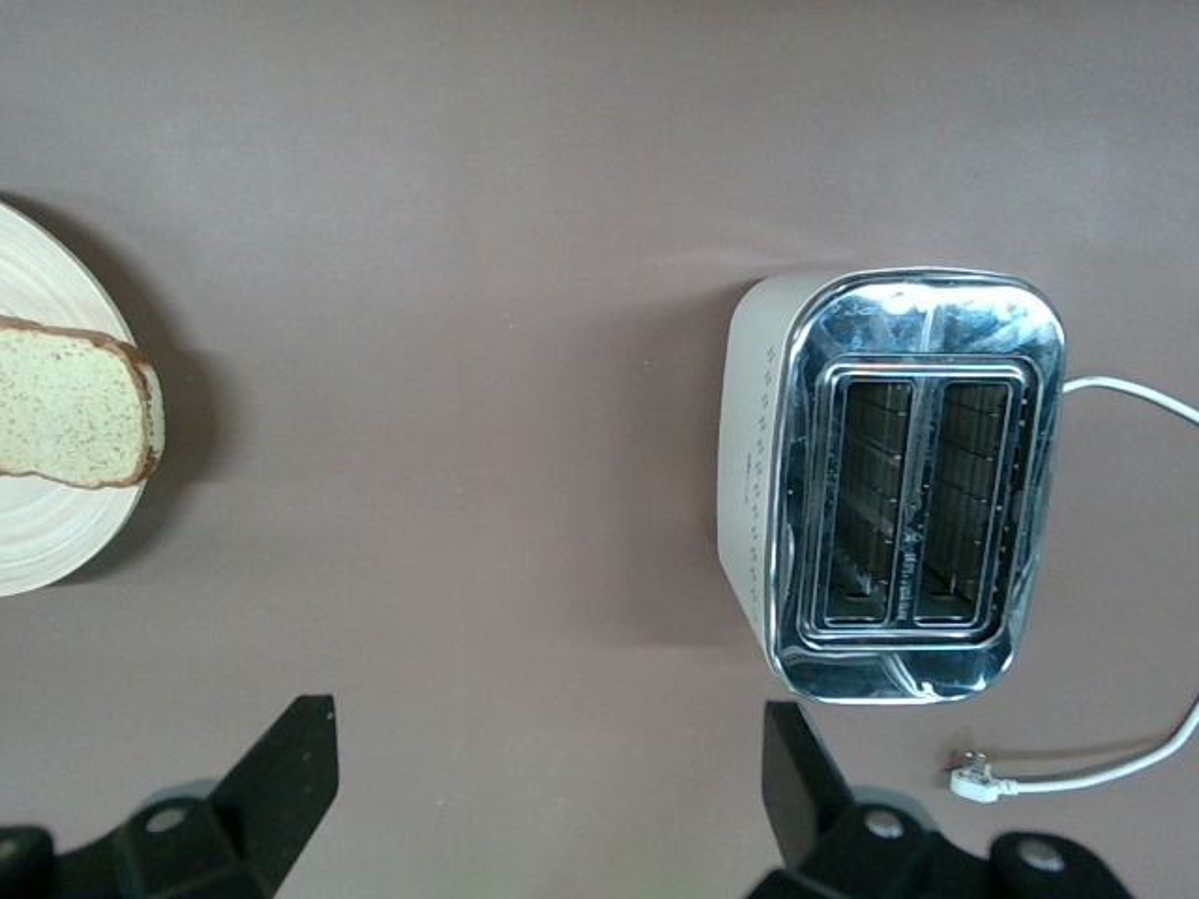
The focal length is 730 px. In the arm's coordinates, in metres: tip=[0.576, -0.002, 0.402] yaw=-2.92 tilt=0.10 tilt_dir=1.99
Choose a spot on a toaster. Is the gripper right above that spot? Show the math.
Toaster: pixel (900, 478)
Spot straight below the gripper: (574, 421)
Error right in the image ≈ 0.177 m
Error up in the image ≈ -0.004 m
Image right, in the arm's axes = (cos(yaw), sin(yaw)) = (cos(-2.92), sin(-2.92)) = (-0.976, -0.220)
Image up, in the arm's axes = (-sin(yaw), cos(yaw)) = (0.220, -0.976)
Move = error right × image right + error up × image up = 0.177 × (-0.976, -0.220) + (-0.004) × (0.220, -0.976) = (-0.174, -0.035) m
Goal = tip + move = (0.576, -0.002) + (-0.174, -0.035) = (0.402, -0.037) m
Distance to move = √((-0.174)² + (-0.035)²) = 0.177 m
Lined up (within 0.02 m)? 0.177 ≥ 0.02, so no
